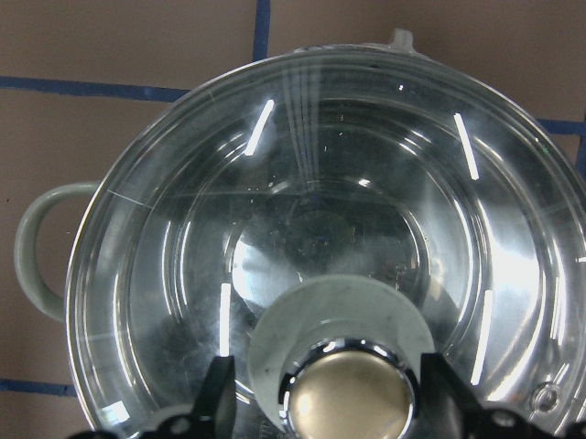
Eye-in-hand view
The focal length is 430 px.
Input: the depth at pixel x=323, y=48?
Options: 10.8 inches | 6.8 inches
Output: 6.8 inches
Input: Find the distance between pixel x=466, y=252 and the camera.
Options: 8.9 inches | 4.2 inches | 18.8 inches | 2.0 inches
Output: 8.9 inches
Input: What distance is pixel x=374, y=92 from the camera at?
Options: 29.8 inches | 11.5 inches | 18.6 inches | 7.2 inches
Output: 7.2 inches
